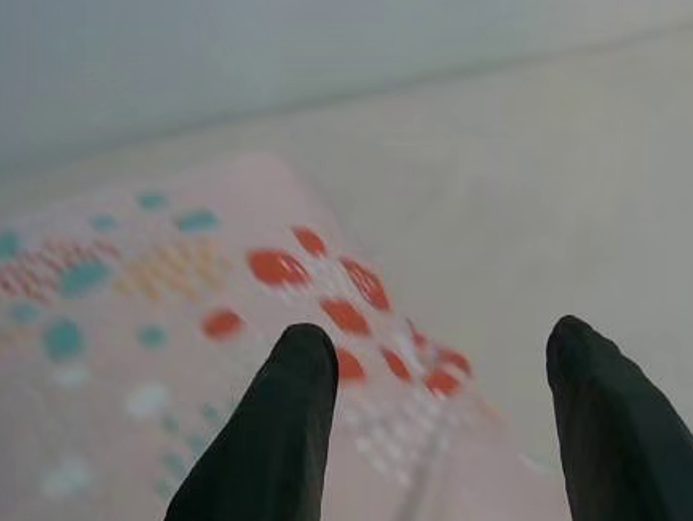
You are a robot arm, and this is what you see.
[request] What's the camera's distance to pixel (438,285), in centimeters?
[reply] 55.9
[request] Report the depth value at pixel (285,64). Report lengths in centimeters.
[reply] 84.2
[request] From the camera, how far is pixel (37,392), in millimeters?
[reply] 296
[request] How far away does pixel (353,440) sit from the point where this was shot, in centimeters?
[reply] 27.8
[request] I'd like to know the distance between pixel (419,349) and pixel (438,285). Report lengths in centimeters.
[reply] 22.9
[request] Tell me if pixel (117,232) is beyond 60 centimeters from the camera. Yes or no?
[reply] No.
